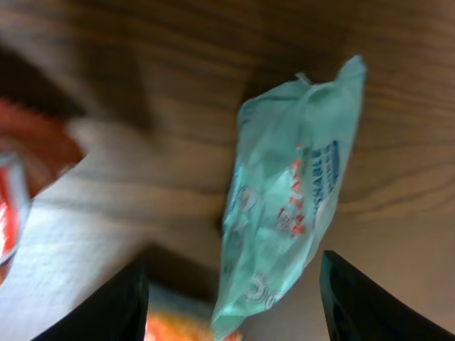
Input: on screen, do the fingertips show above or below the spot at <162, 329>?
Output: above
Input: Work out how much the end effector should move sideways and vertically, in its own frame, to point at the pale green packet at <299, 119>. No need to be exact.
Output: right: 3 centimeters and up: 4 centimeters
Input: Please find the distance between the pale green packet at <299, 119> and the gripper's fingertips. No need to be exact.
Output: 7 centimeters
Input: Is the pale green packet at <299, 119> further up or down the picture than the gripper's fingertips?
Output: up
